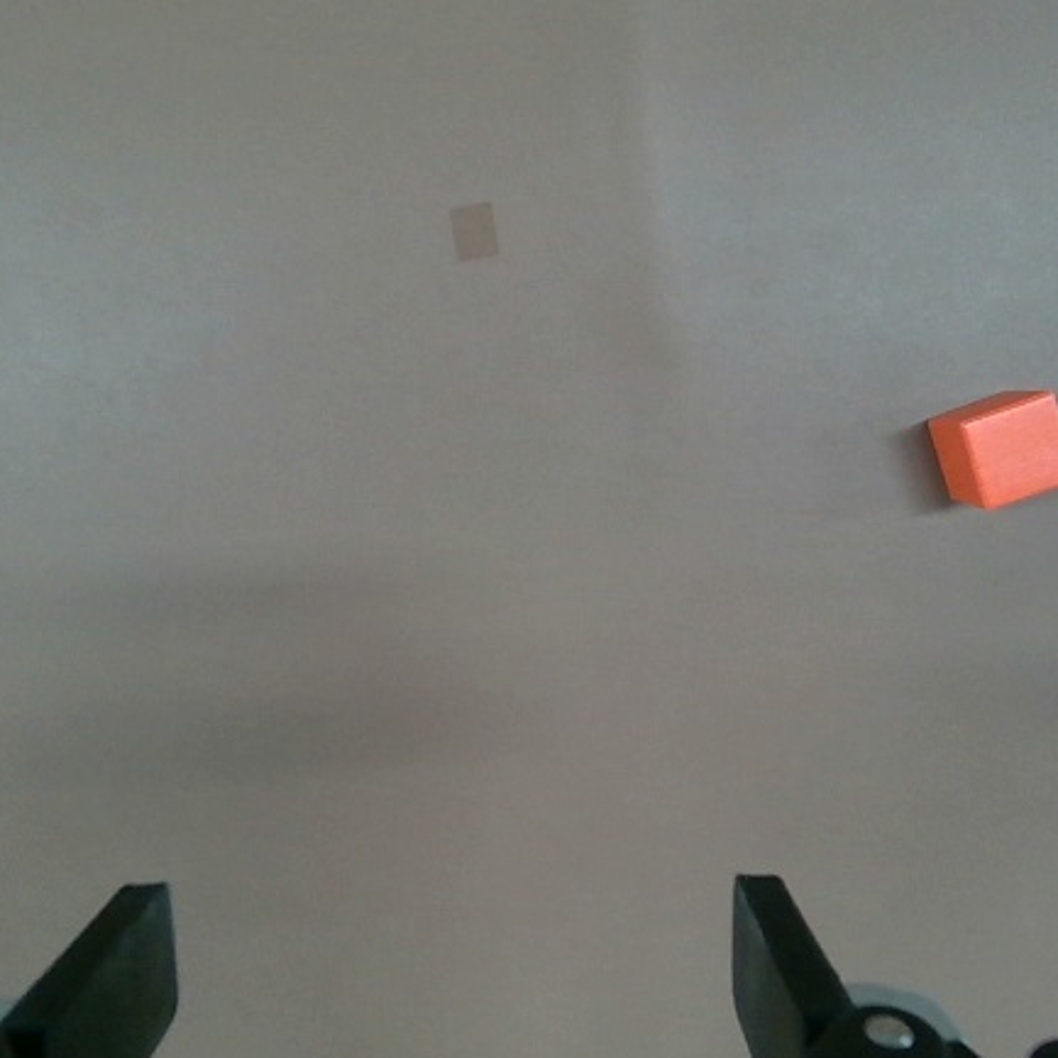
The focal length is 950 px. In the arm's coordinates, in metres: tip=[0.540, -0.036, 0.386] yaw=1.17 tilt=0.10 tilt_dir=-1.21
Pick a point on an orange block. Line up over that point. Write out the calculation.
Orange block: pixel (1003, 448)
Spot straight below the gripper: (549, 540)
Error right in the picture ≈ 0.235 m
Error up in the picture ≈ 0.053 m
Picture right, in the arm's axes = (cos(yaw), sin(yaw)) = (cos(1.17), sin(1.17)) = (0.390, 0.921)
Picture up, in the arm's axes = (-sin(yaw), cos(yaw)) = (-0.921, 0.390)
Move = error right × picture right + error up × picture up = 0.235 × (0.390, 0.921) + 0.053 × (-0.921, 0.390) = (0.043, 0.237) m
Goal = tip + move = (0.540, -0.036) + (0.043, 0.237) = (0.583, 0.201) m
Distance to move = √(0.043² + 0.237²) = 0.241 m
Lined up to begin with (within 0.02 m)? 0.241 ≥ 0.02, so no
